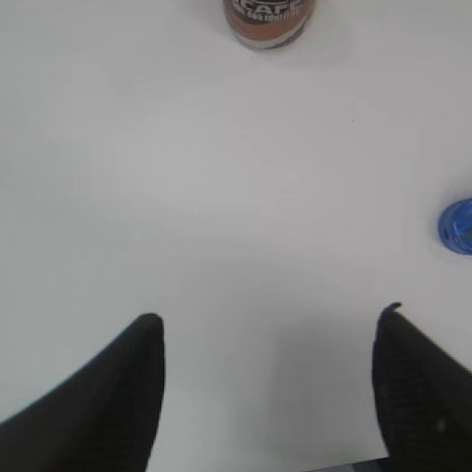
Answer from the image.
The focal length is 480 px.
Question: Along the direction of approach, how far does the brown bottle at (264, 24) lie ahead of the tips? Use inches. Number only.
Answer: 7.6

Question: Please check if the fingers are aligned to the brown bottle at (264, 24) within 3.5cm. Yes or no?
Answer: No

